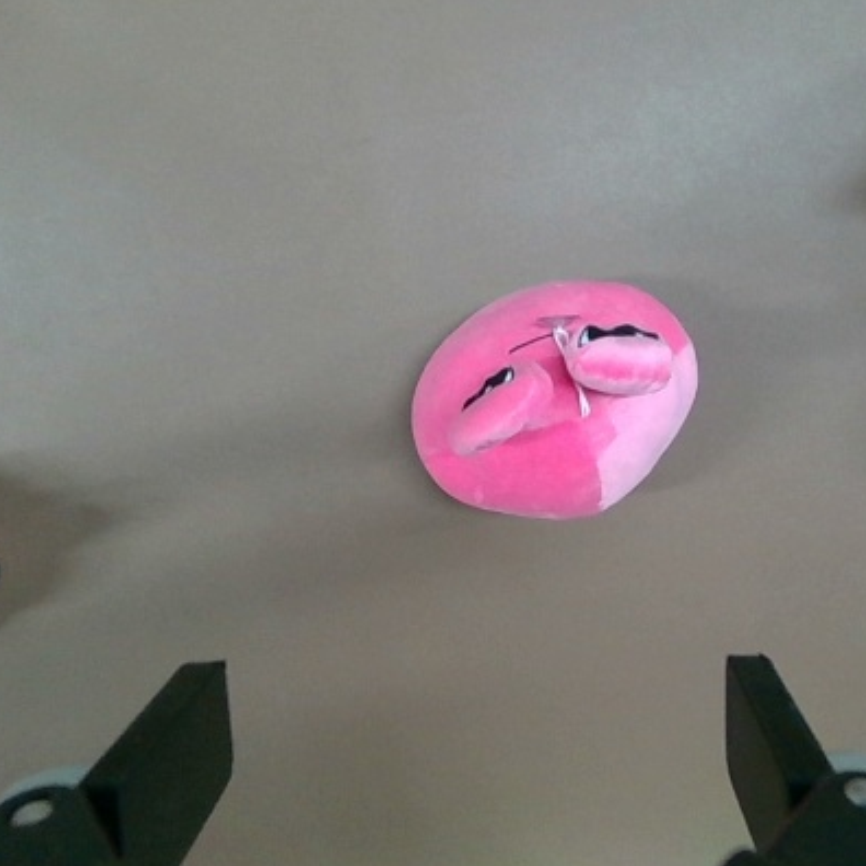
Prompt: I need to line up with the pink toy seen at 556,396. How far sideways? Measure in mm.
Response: Roughly 26 mm to the right.

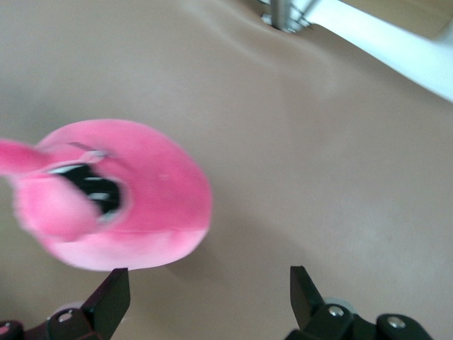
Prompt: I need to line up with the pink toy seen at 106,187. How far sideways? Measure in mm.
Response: Roughly 101 mm to the left.

